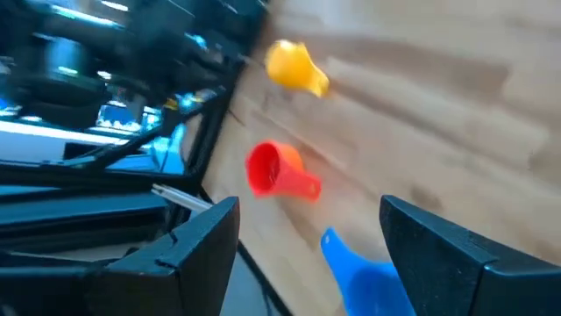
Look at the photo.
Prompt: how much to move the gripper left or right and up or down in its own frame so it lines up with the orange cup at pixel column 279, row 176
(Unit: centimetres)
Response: left by 2.0, down by 10.7

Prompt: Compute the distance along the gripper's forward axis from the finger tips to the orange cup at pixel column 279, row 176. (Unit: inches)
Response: 10.4

